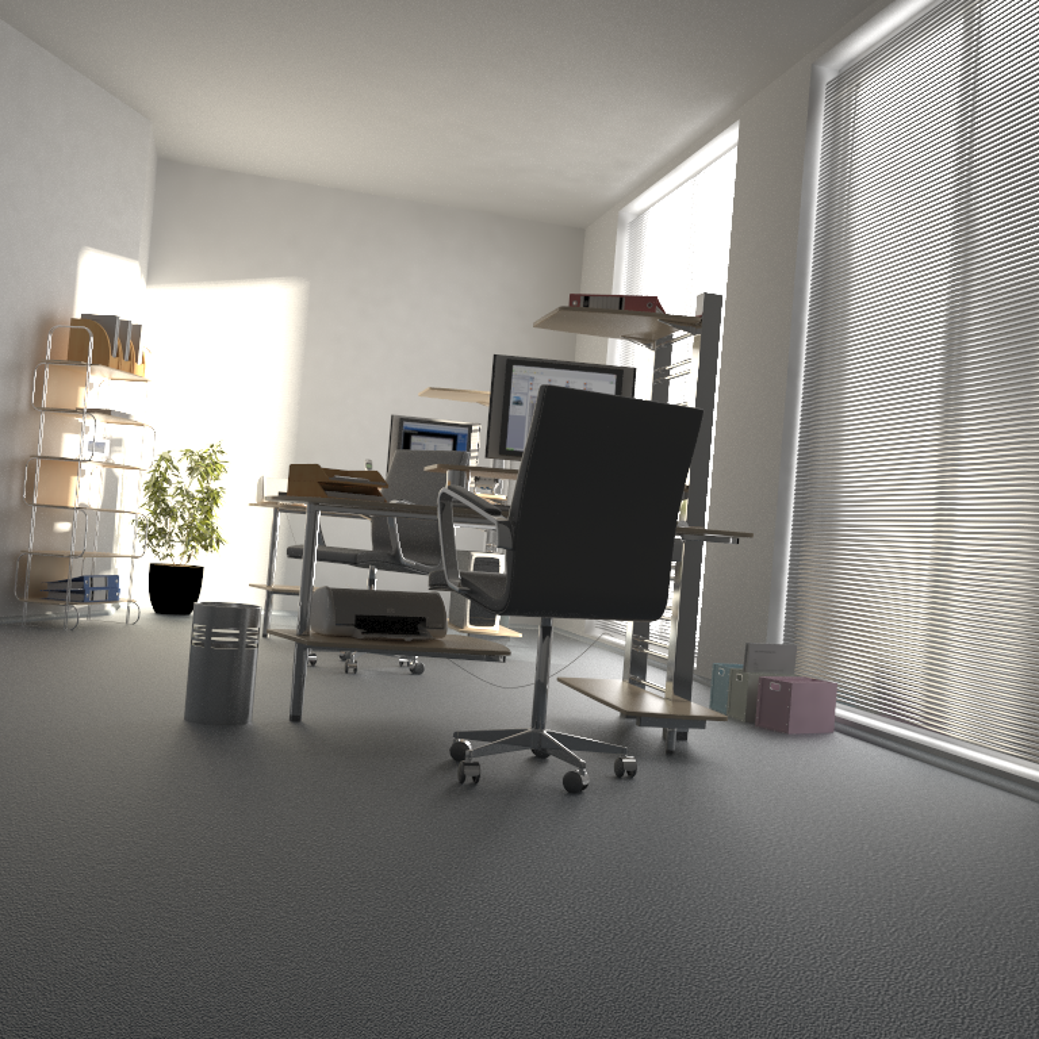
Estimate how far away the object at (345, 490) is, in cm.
411.6
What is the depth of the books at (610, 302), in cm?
439.1
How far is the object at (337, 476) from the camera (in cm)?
411.8
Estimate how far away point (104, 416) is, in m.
6.579
